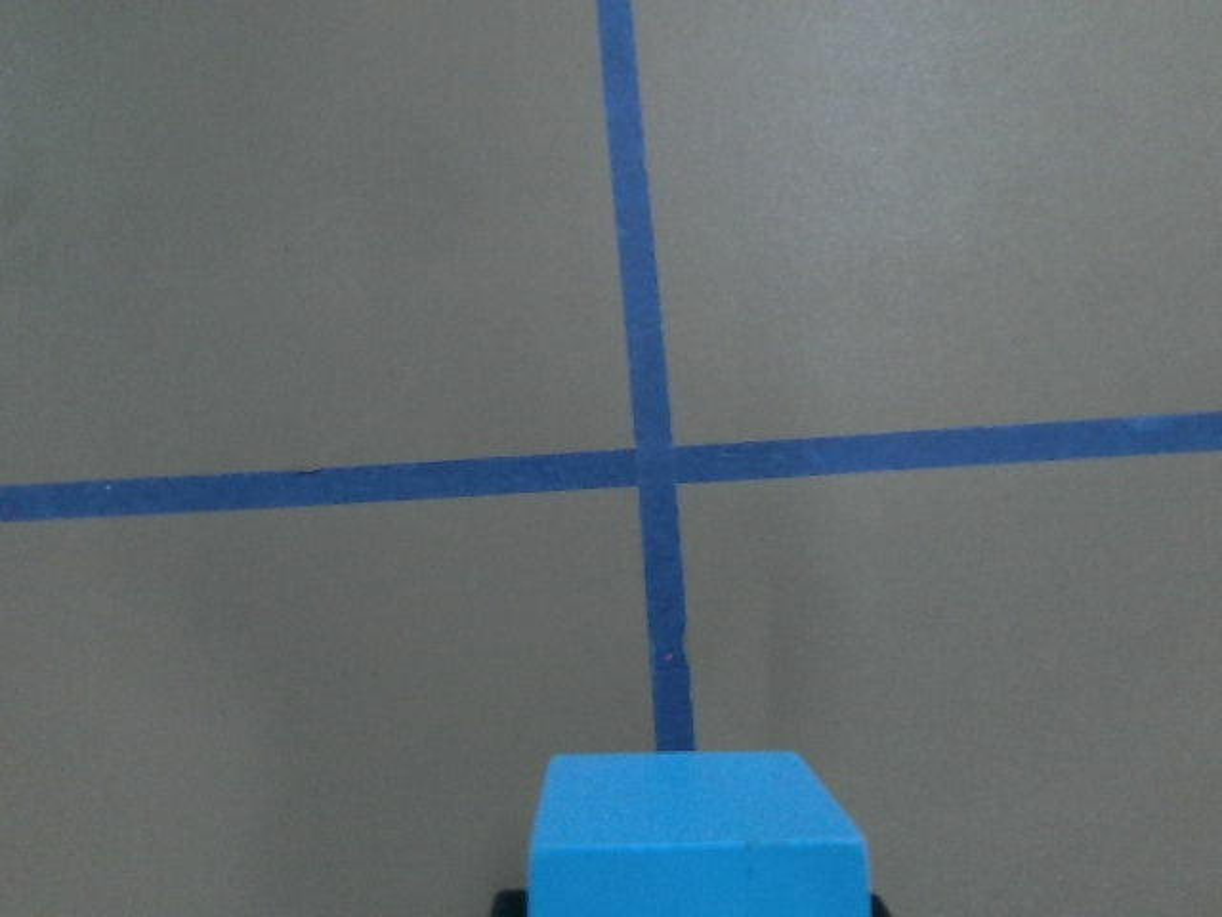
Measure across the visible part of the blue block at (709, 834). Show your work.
True size ≈ 4.9 cm
Edges: (535, 834), (860, 834)
Size in pixels = 860 - 535 = 325 px
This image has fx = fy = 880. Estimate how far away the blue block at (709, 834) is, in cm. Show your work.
Distance = focal length × true size / size in pixels = 880 × 4.9 / 325 = 13.3 cm
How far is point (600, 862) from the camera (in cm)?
12.9
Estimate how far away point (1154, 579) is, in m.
0.219
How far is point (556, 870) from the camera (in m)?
0.129
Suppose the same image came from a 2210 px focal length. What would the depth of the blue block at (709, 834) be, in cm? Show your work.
Distance = focal length × true size / size in pixels = 2210 × 4.9 / 325 = 33.3 cm
